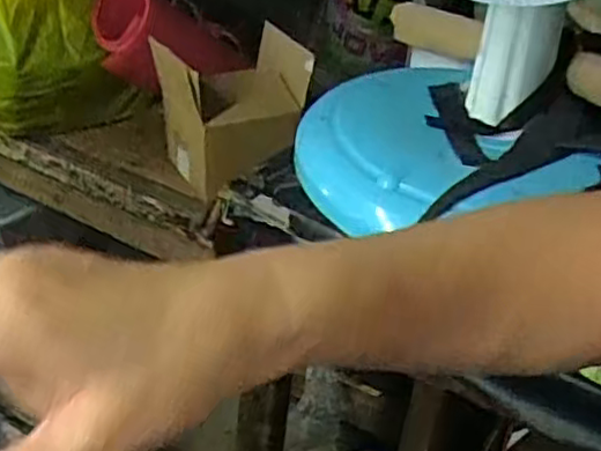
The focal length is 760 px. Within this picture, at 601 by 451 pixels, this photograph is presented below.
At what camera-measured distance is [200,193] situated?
96.7 centimetres

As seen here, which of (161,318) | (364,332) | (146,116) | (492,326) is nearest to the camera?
(161,318)

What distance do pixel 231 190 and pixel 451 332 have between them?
0.388 m

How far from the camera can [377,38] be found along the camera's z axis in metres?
2.005

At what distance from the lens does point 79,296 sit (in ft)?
0.736

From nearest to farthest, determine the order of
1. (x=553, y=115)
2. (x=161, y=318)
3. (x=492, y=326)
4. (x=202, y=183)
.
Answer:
(x=161, y=318), (x=492, y=326), (x=553, y=115), (x=202, y=183)

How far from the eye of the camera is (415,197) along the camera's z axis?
58.1 centimetres

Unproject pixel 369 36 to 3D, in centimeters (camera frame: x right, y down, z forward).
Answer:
(18.3, -49.3, 201.2)

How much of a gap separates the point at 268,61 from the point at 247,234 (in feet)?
1.317

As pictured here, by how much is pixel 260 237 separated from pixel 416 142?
0.154m

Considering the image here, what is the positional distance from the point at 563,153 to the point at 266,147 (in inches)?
15.78

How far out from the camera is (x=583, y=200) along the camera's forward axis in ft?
1.122

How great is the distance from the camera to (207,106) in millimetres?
917

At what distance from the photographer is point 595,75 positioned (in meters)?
0.649

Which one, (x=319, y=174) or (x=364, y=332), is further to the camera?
(x=319, y=174)

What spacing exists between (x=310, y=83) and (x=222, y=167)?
0.148 metres

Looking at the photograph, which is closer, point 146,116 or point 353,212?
point 353,212

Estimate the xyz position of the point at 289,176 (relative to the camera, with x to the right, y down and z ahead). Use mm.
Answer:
(-9, -42, 668)

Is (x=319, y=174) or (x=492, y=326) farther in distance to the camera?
(x=319, y=174)

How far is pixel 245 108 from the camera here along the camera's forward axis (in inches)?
41.67

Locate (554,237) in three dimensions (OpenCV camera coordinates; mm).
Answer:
(107, 5, 314)

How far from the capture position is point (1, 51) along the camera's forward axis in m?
0.963

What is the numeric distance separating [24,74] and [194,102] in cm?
26.5
